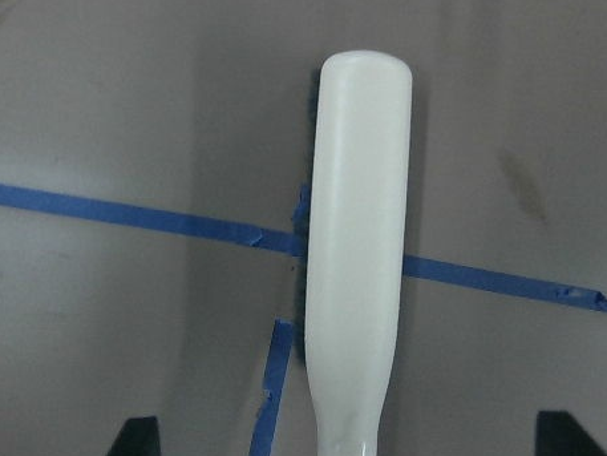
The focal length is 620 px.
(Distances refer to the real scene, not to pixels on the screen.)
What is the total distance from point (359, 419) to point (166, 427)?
3.66 inches

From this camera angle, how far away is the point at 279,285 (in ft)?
0.968

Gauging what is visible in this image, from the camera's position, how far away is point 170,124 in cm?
28.9

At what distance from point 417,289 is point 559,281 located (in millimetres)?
72

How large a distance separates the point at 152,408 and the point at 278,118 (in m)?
0.149

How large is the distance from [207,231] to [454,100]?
0.137 m

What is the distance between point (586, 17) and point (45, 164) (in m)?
0.275

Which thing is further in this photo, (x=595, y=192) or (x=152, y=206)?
(x=595, y=192)

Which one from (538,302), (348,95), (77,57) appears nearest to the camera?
(348,95)

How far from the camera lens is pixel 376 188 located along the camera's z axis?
9.63 inches

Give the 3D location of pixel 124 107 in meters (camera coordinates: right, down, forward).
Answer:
(-0.084, -0.057, 0.287)

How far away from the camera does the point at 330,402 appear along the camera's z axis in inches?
10.26

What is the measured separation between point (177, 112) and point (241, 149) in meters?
0.035

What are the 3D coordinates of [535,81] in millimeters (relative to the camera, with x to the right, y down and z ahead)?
(116, -73, 307)

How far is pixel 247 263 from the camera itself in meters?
0.293

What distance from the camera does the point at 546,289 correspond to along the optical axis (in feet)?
1.012

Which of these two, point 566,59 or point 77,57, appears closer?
point 77,57

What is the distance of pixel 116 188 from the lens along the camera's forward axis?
0.287 meters

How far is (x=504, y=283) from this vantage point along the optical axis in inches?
12.06

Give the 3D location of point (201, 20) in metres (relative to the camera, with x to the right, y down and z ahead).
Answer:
(-0.049, -0.099, 0.290)

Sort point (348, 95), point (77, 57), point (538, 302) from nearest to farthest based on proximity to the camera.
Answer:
point (348, 95)
point (77, 57)
point (538, 302)

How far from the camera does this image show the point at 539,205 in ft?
1.010
